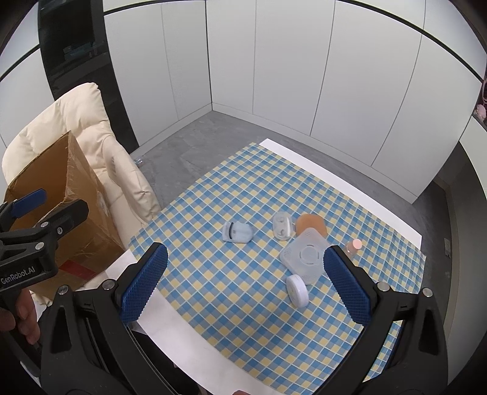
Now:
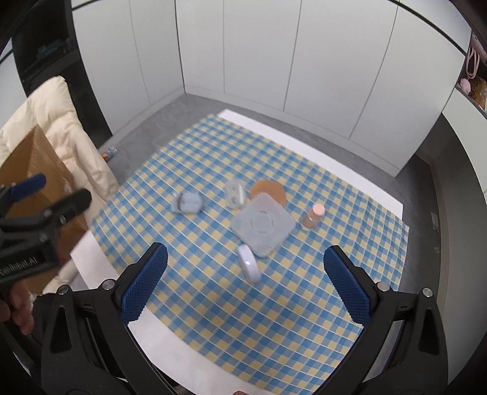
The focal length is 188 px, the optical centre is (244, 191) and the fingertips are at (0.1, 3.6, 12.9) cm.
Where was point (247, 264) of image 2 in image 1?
[299, 292]
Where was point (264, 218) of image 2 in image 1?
[311, 251]
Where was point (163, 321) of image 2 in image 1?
[210, 341]
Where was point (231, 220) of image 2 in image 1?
[280, 251]
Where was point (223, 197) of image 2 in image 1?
[271, 228]
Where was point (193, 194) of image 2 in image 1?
[243, 225]
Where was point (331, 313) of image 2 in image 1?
[358, 332]
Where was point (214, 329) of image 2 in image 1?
[259, 348]
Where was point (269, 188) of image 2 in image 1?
[314, 222]
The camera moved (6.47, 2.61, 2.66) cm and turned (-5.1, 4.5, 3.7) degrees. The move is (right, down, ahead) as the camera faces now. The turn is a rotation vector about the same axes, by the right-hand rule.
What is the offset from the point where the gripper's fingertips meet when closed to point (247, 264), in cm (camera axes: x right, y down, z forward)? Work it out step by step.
In image 1: (299, 292)
Lens distortion: too large to triangulate
Depth by eye: about 22.2 cm
Right of the camera: about 0.4 cm
Down from the camera: about 9.0 cm
Offset = (right, down, depth) - fingertips = (0.4, 9.0, 22.2) - (0.1, 3.6, 12.9) = (0.3, 5.4, 9.3) cm
Is that point where the fingertips would close? no
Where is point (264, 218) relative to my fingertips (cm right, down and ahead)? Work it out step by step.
In image 1: (311, 251)
Lens distortion: too large to triangulate
Depth by eye: about 28.2 cm
Right of the camera = (x - centre x) * depth / focal length = (264 - 244) * 28.2 / 188 = 3.0 cm
Down from the camera = (y - centre y) * depth / focal length = (218 - 191) * 28.2 / 188 = 4.0 cm
Offset = (right, down, depth) - fingertips = (3.0, 4.0, 28.2) - (0.1, 3.6, 12.9) = (2.9, 0.4, 15.3) cm
Is that point where the fingertips would close? no
